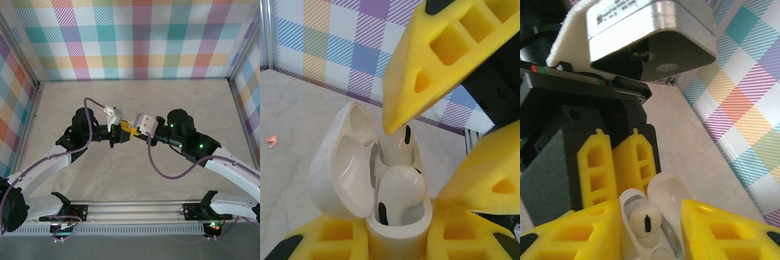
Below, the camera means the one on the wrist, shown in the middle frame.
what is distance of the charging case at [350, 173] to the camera 6.6 cm
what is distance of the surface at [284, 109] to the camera 58.0 cm
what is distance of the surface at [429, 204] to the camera 6.8 cm
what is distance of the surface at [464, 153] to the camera 62.1 cm
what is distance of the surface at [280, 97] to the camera 62.0 cm
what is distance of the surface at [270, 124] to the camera 51.9 cm
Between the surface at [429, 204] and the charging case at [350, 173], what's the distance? 2.7 cm
